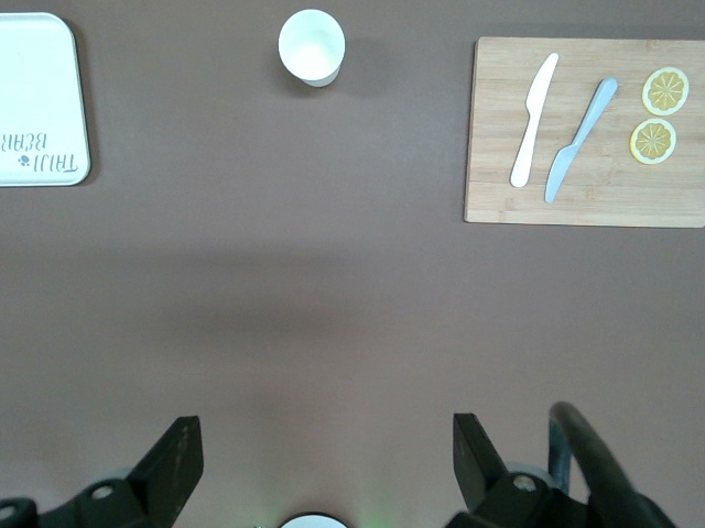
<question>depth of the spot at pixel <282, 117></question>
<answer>~58.0 centimeters.</answer>
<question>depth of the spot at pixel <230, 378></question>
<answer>~65.1 centimeters.</answer>
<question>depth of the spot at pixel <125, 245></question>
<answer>~61.6 centimeters.</answer>
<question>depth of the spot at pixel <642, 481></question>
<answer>~67.2 centimeters.</answer>
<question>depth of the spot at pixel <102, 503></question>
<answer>~9.9 centimeters.</answer>
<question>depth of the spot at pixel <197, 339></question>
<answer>~64.0 centimeters.</answer>
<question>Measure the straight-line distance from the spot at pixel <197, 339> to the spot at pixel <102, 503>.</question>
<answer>~57.2 centimeters.</answer>
